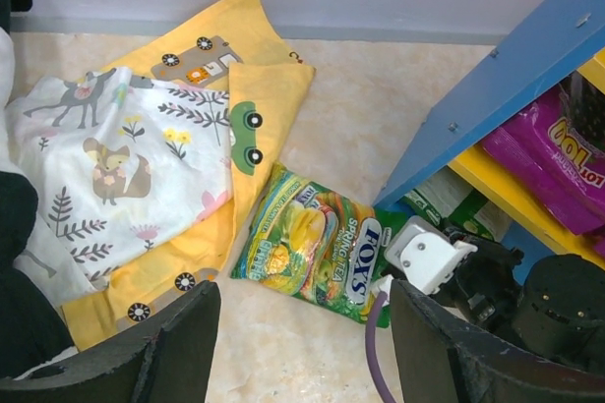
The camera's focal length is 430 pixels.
The horizontal offset in the image from the tool tip to the purple candy bag at (501, 146) is 0.166 m right.
The horizontal offset in the image from the tool tip to the cloth at (121, 135) is 0.176 m left.
The horizontal offset in the image from the tool tip to the green candy bag at (313, 251) is 0.009 m right.
Depth-wise, along the approach, the cloth at (121, 135) lies in front of the fingers by 0.255 m.
